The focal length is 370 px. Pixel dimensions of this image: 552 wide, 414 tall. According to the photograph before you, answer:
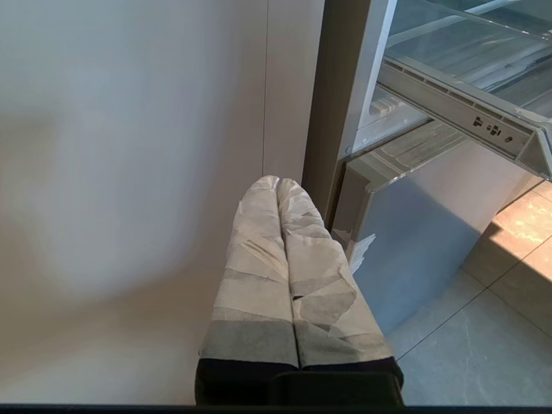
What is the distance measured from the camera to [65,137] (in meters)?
0.248

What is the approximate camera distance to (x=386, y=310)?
2.960 feet

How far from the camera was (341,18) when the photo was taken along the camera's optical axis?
0.365 meters

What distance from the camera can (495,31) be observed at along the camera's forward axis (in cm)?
65.0

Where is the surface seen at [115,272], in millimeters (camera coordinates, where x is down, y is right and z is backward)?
(65, -159, -355)

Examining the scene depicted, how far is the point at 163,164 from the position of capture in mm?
317

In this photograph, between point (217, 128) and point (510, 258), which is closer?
point (217, 128)

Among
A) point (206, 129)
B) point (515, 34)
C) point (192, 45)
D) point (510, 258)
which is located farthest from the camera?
point (510, 258)

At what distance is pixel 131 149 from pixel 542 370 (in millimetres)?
1297

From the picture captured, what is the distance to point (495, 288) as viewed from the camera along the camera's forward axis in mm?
1283

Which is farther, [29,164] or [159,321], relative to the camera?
[159,321]

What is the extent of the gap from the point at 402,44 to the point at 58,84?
1.405ft

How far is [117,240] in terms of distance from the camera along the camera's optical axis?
1.090ft

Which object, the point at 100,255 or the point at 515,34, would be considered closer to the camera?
the point at 100,255

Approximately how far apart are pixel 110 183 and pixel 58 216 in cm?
4.7

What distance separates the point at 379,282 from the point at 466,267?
2.582 feet

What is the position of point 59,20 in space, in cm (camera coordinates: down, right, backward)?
(-11.0, -12.8, -21.0)

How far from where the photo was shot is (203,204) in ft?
1.255

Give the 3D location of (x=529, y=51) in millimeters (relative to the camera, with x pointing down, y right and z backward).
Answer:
(-239, 387, -610)

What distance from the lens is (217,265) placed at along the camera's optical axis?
0.471 m

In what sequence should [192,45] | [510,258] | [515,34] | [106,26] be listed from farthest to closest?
1. [510,258]
2. [515,34]
3. [192,45]
4. [106,26]

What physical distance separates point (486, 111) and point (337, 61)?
15.7 cm

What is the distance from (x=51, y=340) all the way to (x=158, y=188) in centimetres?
19.1
